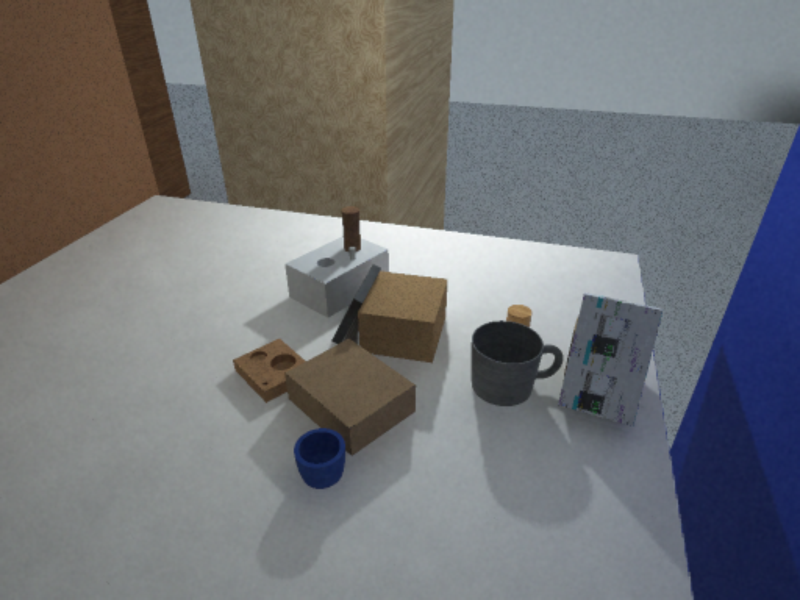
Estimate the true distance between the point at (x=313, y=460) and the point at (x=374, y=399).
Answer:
8.7 cm
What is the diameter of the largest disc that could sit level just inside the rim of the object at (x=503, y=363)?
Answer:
7.8 cm
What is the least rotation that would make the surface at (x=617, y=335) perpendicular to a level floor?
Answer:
28 deg
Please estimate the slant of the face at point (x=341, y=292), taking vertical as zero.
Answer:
0 deg
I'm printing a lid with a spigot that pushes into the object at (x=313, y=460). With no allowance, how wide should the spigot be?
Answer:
4.0 cm
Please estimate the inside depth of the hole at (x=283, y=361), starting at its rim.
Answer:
1.3 cm
